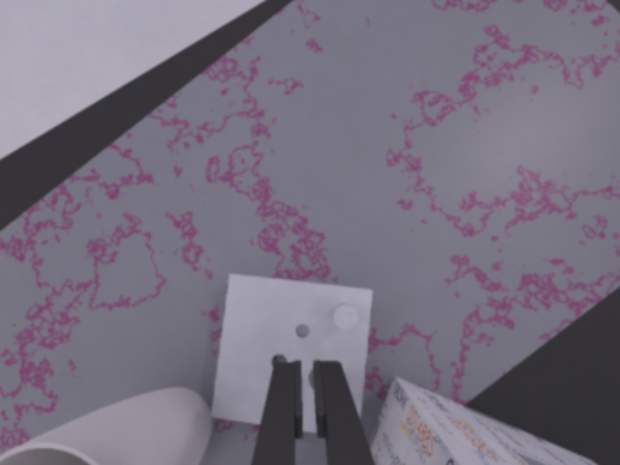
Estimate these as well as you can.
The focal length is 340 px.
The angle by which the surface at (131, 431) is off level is 88 deg.
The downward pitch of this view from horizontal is 79 deg.
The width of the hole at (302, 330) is 0.6 cm.
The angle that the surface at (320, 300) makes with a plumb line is 90 deg.
